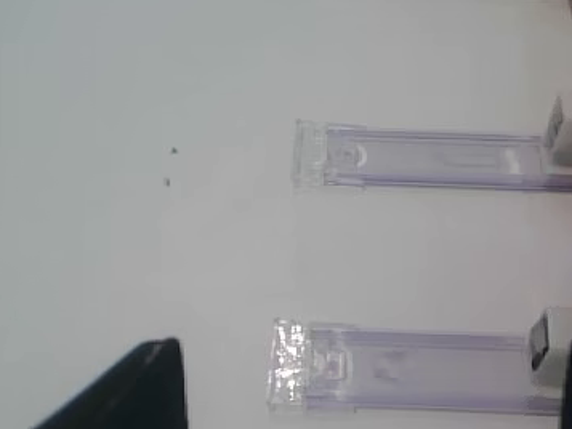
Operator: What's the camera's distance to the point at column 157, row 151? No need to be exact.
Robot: around 408 millimeters
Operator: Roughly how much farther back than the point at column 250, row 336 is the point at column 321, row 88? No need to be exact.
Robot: around 79 millimeters
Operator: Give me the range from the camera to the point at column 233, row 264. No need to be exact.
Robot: around 366 millimeters
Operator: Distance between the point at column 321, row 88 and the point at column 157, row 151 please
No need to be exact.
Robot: around 92 millimeters
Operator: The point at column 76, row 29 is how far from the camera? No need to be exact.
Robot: around 464 millimeters
